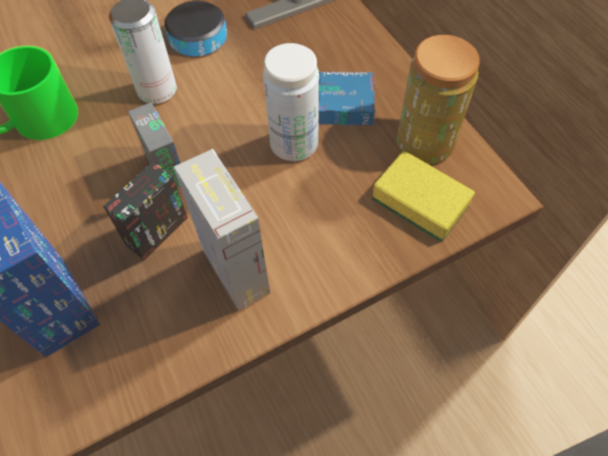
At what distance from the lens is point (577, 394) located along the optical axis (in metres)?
1.276

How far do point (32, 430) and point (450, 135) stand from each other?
0.548 meters

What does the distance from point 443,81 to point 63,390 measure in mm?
505

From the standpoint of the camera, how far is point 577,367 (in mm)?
1308

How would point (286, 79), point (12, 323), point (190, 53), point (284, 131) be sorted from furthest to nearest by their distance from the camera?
point (190, 53), point (284, 131), point (286, 79), point (12, 323)

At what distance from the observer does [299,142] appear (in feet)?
2.305

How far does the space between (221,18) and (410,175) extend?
0.365 m

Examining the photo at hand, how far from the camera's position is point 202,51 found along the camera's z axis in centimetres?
82.5

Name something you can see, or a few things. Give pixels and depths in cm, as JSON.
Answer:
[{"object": "mug", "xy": [30, 106], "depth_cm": 71.1}, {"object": "can", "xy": [196, 28], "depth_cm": 81.5}, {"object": "box", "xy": [10, 266], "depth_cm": 48.3}]

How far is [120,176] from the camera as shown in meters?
0.731

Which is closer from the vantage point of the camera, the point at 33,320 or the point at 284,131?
the point at 33,320

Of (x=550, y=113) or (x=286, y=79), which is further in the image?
(x=550, y=113)

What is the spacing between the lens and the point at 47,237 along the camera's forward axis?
27.10 inches

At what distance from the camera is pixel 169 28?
815 millimetres

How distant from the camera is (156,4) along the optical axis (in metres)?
0.894

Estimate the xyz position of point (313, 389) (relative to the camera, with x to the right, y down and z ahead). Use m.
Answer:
(0.021, 0.359, 1.295)

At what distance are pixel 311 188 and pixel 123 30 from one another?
286 mm

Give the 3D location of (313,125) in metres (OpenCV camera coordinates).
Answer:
(0.011, -0.122, 0.692)
